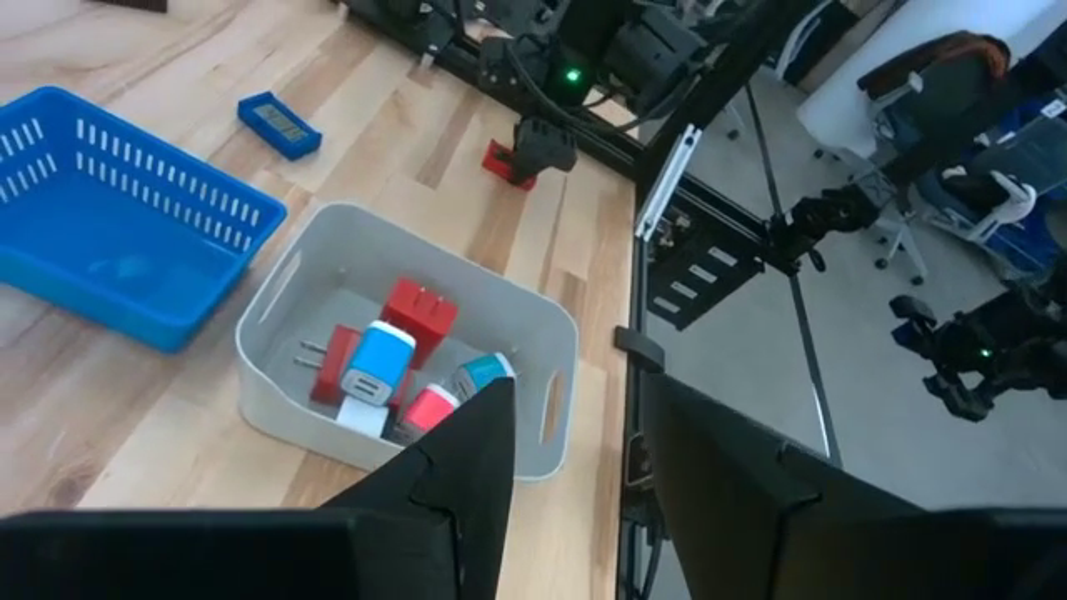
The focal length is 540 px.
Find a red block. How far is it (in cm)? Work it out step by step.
Position in the image: (417, 309)
Opposite edges: (383, 308), (440, 340)
Apparent size = sqrt((440 - 383)^2 + (340 - 308)^2) = 65 px
Actual size ≈ 4.3 cm
Distance from the camera = focal length * actual size / apparent size = 540 * 4.3 / 65 = 35.7 cm
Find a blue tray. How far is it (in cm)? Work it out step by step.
Position in the image: (135, 230)
Opposite edges: (67, 309), (155, 137)
Apparent size = sqrt((155 - 67)^2 + (309 - 137)^2) = 193 px
Actual size ≈ 11.7 cm
Distance from the camera = focal length * actual size / apparent size = 540 * 11.7 / 193 = 32.7 cm
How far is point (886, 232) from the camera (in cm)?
371.0
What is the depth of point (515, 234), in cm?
55.3
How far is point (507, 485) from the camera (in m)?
0.091
